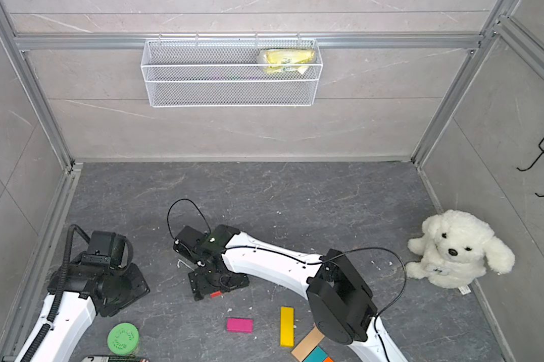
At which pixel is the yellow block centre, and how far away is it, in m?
(286, 329), 0.861 m
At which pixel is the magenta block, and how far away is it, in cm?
(239, 325), 88.1 cm
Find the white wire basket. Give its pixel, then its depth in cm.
(258, 75), 90.8 cm
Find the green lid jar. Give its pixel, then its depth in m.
(122, 339), 0.818 m
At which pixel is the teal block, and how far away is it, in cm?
(314, 360), 82.1 cm
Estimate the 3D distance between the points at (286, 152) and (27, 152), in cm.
79.5
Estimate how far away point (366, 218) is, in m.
1.087
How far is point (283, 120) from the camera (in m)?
1.155
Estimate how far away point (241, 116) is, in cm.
113.9
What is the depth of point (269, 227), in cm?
106.5
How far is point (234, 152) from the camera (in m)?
1.254
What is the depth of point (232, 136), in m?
1.196
